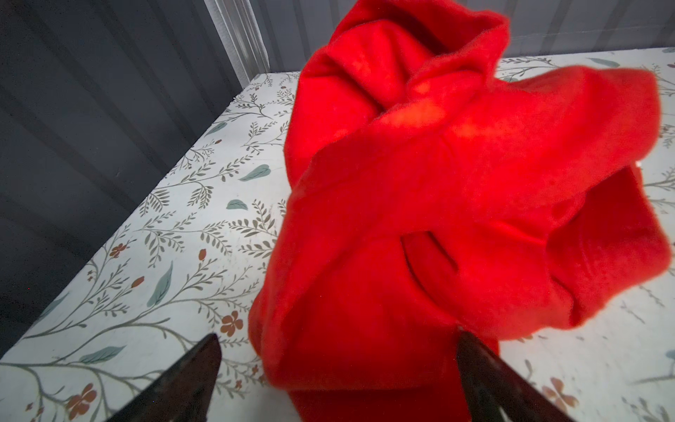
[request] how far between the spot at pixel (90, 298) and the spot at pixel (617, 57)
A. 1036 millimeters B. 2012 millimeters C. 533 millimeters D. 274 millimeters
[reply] C
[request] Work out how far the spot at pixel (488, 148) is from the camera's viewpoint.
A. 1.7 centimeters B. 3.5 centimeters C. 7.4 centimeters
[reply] C
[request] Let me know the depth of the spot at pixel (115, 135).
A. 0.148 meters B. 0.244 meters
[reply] B
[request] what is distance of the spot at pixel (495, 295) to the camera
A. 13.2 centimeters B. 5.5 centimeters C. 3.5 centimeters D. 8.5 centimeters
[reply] D
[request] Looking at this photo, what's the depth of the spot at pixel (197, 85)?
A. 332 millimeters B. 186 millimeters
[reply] A
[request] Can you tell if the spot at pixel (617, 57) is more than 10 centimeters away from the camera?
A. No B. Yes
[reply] B
